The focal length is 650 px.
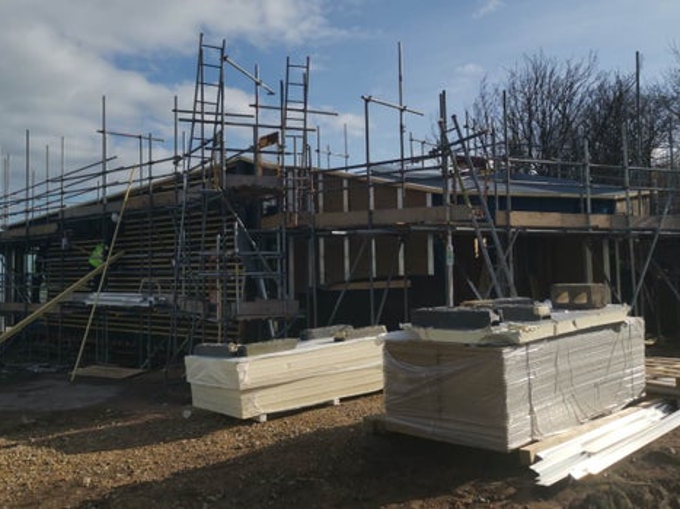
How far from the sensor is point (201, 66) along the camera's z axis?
12.5 meters

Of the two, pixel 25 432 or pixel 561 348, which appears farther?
pixel 25 432

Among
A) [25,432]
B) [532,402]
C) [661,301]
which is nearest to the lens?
[532,402]

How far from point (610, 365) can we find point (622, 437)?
105 centimetres

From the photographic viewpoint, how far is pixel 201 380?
932cm

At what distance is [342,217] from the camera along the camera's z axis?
12401mm

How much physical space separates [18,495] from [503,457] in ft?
16.0

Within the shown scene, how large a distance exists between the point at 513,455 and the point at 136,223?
41.1 ft

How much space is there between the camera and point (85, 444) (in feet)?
27.6

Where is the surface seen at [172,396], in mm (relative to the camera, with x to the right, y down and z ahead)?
(-3039, 2574, 11605)

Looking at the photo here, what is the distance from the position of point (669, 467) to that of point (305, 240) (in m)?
8.97

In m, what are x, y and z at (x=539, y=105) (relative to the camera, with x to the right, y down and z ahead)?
(10.96, -8.22, 36.28)

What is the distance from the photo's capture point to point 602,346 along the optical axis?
7.41 m

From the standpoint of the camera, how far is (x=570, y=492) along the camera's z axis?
5.68 metres

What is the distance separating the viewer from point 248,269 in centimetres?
1322

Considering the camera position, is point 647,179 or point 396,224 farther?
point 647,179

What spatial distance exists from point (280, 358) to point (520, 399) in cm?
396

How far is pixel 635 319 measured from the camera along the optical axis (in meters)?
8.12

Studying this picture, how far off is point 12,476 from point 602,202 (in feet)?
50.5

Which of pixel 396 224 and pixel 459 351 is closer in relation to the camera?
pixel 459 351

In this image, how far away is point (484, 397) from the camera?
616 centimetres

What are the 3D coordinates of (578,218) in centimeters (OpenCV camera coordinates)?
(459, -69, 1274)

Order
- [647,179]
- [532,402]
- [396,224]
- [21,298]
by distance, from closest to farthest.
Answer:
[532,402], [396,224], [21,298], [647,179]
